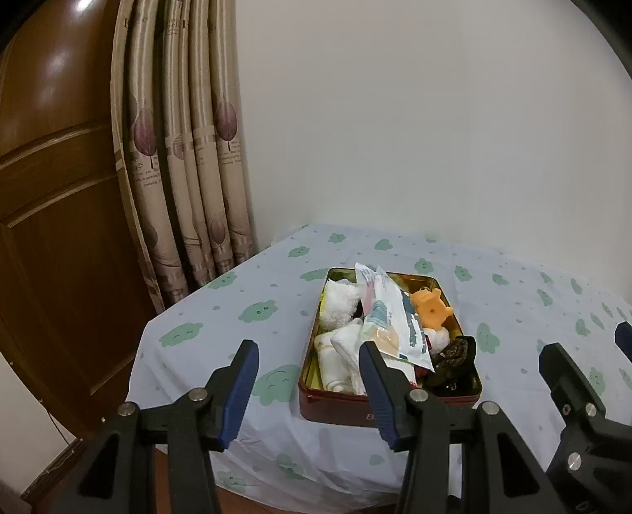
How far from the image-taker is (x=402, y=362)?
0.213 metres

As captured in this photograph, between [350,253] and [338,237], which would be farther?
[338,237]

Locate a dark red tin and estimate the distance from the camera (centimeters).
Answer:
[337,418], 19.9 centimeters

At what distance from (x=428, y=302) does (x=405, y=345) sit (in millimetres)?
91

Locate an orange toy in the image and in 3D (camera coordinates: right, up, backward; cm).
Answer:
[432,309], at (14.6, -6.3, -29.0)

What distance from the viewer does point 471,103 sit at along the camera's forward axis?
1.490ft

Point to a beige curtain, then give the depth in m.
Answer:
[185,158], 0.641 m

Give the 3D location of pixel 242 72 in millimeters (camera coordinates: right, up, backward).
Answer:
(-241, 638, -673)

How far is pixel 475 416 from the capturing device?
0.200 feet

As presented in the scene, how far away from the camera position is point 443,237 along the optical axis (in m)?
0.637

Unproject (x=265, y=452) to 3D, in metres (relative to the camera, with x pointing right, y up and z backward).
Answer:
(-0.051, -0.198, -0.198)

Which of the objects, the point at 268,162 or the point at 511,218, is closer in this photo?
the point at 511,218

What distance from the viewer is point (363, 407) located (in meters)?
0.185

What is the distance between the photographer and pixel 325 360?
24.6cm

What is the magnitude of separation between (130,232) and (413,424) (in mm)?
818

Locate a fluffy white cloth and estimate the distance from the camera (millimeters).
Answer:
(339, 307), 291 millimeters

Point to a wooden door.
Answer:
[53,199]

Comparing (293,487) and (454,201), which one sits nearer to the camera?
(293,487)

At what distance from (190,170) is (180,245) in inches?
9.22

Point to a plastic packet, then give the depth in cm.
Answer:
[391, 319], 23.8 cm

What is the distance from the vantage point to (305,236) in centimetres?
68.6

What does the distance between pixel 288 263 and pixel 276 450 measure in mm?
390

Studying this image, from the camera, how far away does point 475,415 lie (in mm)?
62
